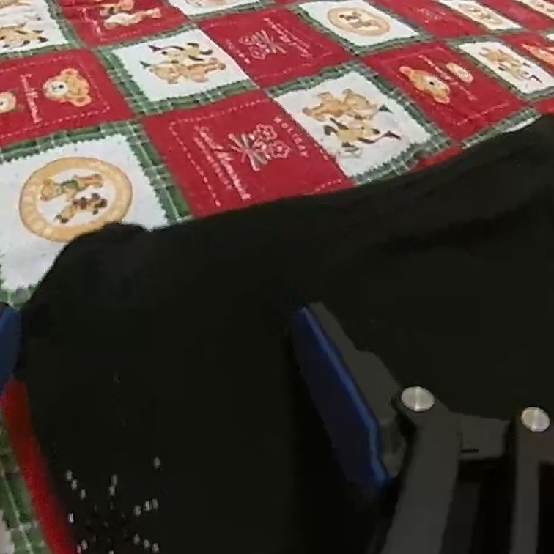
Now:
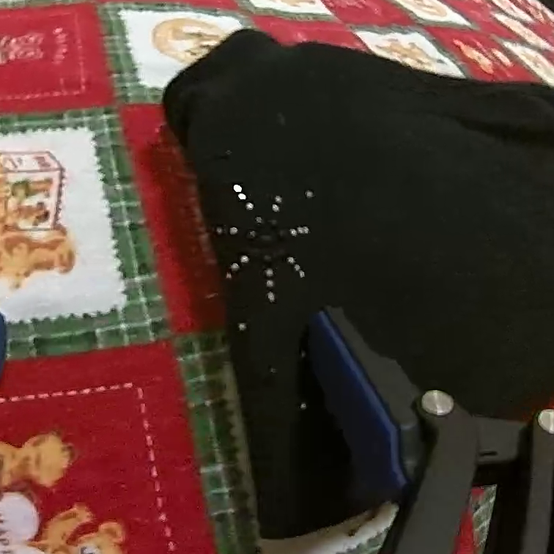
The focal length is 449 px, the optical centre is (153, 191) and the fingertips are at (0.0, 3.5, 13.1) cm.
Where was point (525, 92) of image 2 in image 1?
[484, 162]
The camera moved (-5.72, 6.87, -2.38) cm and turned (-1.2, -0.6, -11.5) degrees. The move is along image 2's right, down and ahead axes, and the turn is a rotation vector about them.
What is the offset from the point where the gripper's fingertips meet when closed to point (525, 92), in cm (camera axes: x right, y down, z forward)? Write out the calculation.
In image 1: (484, 162)
Lens distortion: too large to triangulate
Depth by eye ~ 17.8 cm
Right of the camera ~ 20.4 cm
Down from the camera ~ -5.4 cm
From the fingertips = (right, down, depth) - fingertips = (20.4, -5.4, 17.8) - (0.0, 3.5, 13.1) = (20.4, -8.9, 4.7) cm
Between the fingers? no
